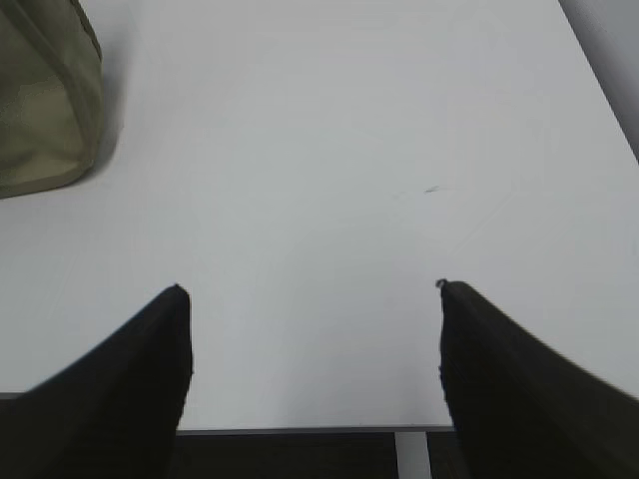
Q: Teleop question: on the wrist feed, do I drive up or down to aim at the bag located at column 50, row 47?
A: up
Q: If the gripper moves 38 centimetres in the direction it points, is it still short of the bag located at column 50, row 47, or not?
A: no
Q: Work out how far left or right the bag located at column 50, row 47 is from the claw. A rough figure will do.
A: left: 18 centimetres
